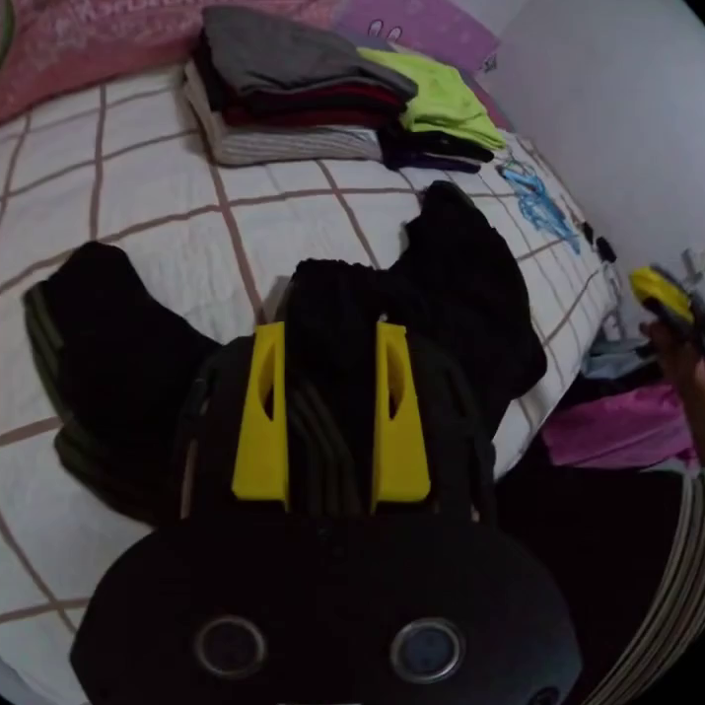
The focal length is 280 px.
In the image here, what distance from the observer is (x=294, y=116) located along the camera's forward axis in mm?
335

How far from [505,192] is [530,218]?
159 mm

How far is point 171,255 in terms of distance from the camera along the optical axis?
0.296 m

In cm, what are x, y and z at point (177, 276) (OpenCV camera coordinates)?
(-21.9, -9.4, 29.5)

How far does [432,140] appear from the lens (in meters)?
0.523

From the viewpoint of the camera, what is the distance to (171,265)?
29.4 centimetres

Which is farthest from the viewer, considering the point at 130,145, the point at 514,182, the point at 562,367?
the point at 514,182

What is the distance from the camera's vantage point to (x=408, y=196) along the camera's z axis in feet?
1.836

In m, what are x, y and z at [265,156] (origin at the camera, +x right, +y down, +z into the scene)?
(-0.144, -0.341, 0.390)

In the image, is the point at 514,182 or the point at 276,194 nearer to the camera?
the point at 276,194

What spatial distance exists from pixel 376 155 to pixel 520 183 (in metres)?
0.916

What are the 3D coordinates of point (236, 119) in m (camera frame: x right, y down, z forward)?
(-0.166, -0.349, 0.297)

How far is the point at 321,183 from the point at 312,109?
141 millimetres

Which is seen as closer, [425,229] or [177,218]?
[177,218]

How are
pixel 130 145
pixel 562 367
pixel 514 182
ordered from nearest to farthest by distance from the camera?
1. pixel 130 145
2. pixel 562 367
3. pixel 514 182

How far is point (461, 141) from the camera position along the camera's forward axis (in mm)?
561

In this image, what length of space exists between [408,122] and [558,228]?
110.5 centimetres

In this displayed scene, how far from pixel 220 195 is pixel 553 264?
113.6 cm

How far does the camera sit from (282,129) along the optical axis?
359 millimetres

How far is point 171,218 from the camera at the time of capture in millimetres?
307

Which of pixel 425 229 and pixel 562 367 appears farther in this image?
pixel 562 367

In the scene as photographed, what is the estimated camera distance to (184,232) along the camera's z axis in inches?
12.30

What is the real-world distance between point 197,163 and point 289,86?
0.666 feet
